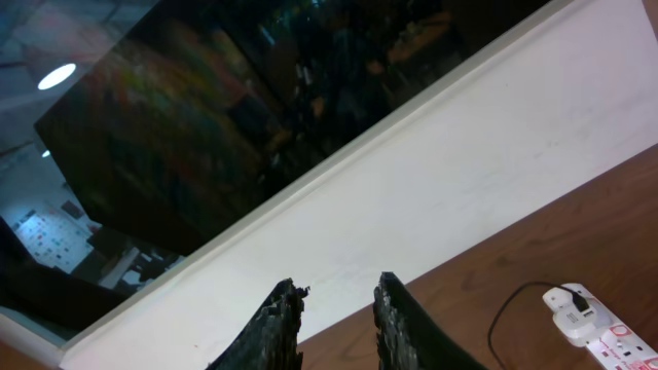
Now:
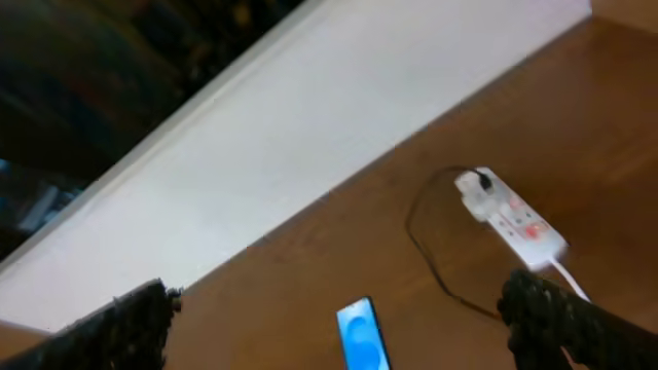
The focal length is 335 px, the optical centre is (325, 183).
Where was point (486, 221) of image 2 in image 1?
[585, 347]
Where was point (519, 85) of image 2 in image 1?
[609, 196]
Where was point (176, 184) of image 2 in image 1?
[255, 266]
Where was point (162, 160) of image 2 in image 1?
[247, 244]
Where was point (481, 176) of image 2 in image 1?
[574, 294]
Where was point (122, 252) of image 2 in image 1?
[195, 326]
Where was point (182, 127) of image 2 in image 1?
[269, 216]
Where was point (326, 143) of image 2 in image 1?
[400, 239]
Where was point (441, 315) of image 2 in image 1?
out of view
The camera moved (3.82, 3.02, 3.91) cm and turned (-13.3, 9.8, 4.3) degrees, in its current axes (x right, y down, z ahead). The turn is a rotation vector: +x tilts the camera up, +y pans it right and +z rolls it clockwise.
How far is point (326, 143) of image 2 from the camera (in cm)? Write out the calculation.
In image 1: (400, 239)
Lens distortion: small
Without the rotation = (400, 239) rotated by (13.3, -9.8, -4.3) degrees = (342, 157)
Shift in x = 342 - 326 = 16 px
Pixels from centre = 342 - 325 = 17 px
Depth = (focal length × move right - pixels from centre × move ahead) / shift = (335 × 3.82 - 17 × 3.91) / 16 = (1279.7 - 66.47) / 16 = 1213.23 / 16 = 75.8 cm
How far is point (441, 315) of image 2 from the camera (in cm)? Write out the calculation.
In image 1: out of view, so can't triangulate
Depth by eye ≈ 53.7 cm
